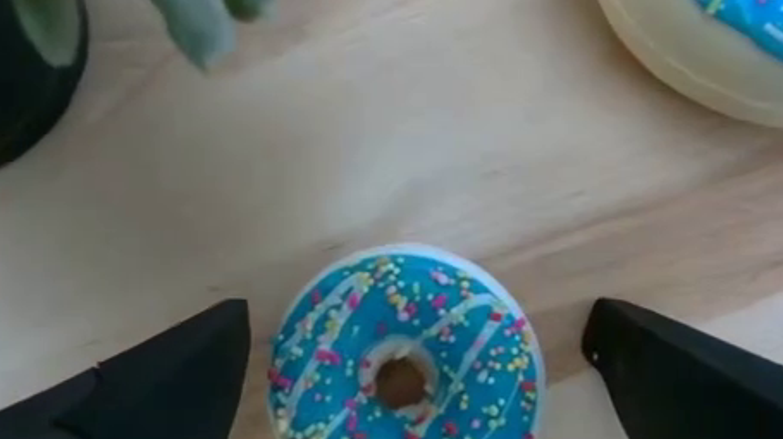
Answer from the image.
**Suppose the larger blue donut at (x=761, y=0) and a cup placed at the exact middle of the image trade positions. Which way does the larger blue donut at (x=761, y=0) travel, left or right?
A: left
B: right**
A

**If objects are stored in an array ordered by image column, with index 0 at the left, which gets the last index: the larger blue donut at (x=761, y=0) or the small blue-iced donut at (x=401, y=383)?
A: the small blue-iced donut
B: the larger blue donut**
B

